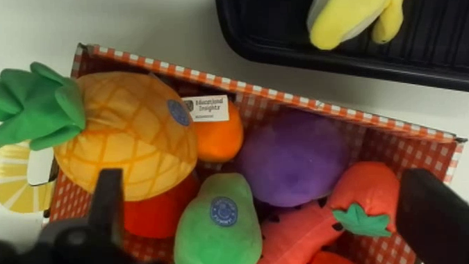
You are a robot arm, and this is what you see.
(1) How wide is the round purple plush at (293, 156), for grasping purposes? [cm] No need to be exact.
Solution: About 8 cm
(2) How far into the scene is the round purple plush at (293, 156), counting from the camera? [cm] No need to be exact.
Solution: About 38 cm
